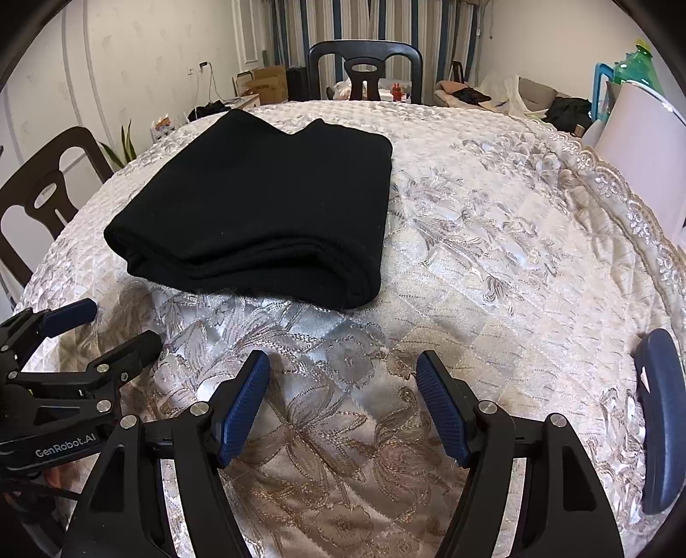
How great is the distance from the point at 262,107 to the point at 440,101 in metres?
2.837

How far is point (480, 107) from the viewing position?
1.944m

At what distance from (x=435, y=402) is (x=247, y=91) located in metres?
3.542

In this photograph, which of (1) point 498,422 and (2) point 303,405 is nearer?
(1) point 498,422

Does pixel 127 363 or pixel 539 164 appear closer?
pixel 127 363

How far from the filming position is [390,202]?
0.207 m

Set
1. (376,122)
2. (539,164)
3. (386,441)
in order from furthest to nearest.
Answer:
(376,122) > (539,164) > (386,441)

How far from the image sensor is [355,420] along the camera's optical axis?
0.350ft

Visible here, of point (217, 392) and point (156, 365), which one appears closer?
point (217, 392)

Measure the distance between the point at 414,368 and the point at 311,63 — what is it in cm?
416.6

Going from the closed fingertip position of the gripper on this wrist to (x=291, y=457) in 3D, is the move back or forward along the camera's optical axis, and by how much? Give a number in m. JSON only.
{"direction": "back", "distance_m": 0.034}

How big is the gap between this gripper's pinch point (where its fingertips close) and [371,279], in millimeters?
44

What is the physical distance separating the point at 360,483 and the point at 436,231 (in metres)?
0.167

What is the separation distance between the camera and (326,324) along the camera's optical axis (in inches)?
5.44

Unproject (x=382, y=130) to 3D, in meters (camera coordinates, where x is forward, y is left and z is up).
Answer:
(0.328, -0.060, 0.227)

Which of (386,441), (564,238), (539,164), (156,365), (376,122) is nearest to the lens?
(386,441)

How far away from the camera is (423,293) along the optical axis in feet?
0.489

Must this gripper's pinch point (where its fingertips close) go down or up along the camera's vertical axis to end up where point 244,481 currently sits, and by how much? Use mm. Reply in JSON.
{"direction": "down", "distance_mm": 48}

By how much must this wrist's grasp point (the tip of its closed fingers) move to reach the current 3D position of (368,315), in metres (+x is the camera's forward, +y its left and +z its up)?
(0.012, -0.014, 0.022)

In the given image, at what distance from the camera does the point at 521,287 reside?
14.8 cm

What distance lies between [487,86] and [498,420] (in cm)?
368.2

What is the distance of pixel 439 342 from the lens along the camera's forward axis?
0.129 metres

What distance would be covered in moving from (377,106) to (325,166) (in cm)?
34.6

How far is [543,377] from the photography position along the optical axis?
0.356 ft

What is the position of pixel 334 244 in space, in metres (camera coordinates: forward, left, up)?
(0.130, 0.003, 0.022)

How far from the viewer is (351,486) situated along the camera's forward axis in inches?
3.43

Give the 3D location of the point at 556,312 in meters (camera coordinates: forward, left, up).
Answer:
(0.133, -0.146, -0.016)
